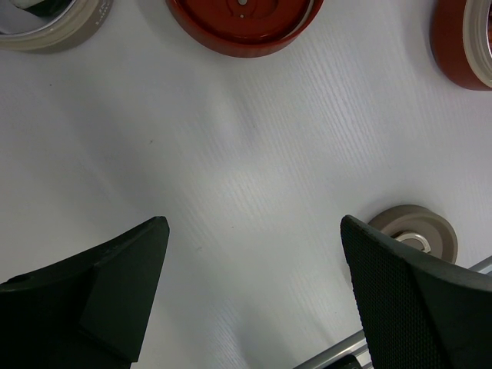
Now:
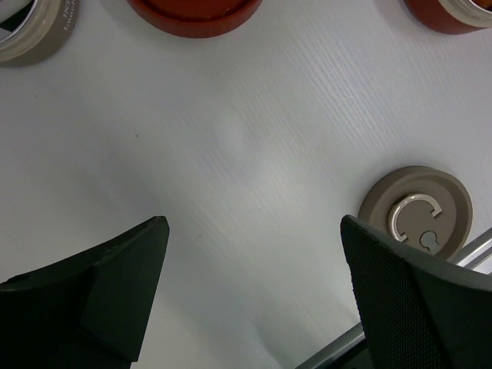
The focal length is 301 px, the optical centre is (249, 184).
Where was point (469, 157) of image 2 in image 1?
[462, 203]
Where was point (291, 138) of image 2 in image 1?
[304, 164]
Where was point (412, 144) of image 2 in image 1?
[414, 184]
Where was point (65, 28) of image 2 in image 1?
[97, 22]
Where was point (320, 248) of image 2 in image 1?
[313, 271]
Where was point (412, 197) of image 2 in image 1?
[406, 235]
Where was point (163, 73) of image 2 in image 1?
[189, 81]
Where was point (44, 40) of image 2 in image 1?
[76, 32]
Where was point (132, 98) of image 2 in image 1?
[154, 101]
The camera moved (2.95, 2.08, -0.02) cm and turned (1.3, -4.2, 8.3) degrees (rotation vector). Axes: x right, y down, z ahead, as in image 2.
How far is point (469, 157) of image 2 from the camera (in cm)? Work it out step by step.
In image 1: (462, 203)
Lens distortion: small
Corrected for the turn = (462, 203) rotated by (-1.3, 4.2, -8.3) degrees = (498, 177)
Disparity in x = 498 - 469 = 29 px
Pixels from centre = 498 - 249 = 249 px
Depth = (focal length × move right - pixels from centre × move ahead) / disparity = (301 × 2.95 - 249 × (-0.02)) / 29 = (887.95 - (-4.98)) / 29 = 892.93 / 29 = 30.8 cm
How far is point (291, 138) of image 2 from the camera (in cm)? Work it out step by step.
In image 1: (304, 164)
Lens distortion: small
Corrected for the turn = (304, 164) rotated by (-1.3, 4.2, -8.3) degrees = (324, 161)
Disparity in x = 324 - 291 = 33 px
Pixels from centre = 324 - 249 = 75 px
Depth = (focal length × move right - pixels from centre × move ahead) / disparity = (301 × 2.95 - 75 × (-0.02)) / 33 = (887.95 - (-1.5)) / 33 = 889.45 / 33 = 27.0 cm
